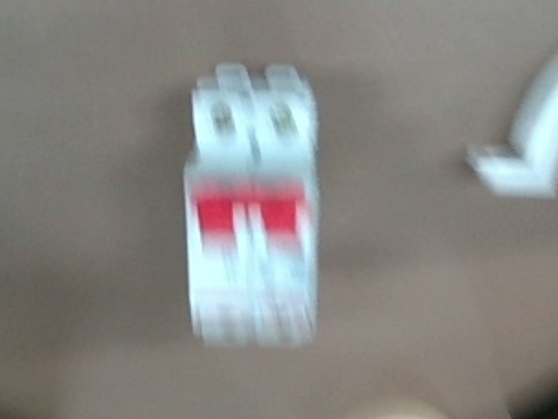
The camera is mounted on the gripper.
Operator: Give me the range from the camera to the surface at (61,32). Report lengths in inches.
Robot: Approximately 9.6 inches.
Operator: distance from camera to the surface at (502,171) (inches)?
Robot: Approximately 9.6 inches.
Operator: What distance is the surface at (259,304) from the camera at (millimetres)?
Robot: Approximately 214 millimetres.
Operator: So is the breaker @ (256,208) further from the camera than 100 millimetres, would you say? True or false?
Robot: True.
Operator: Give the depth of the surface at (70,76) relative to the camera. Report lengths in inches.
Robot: Approximately 9.8 inches.
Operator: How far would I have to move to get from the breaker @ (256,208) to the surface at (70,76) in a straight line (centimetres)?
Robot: Approximately 9.6 centimetres.
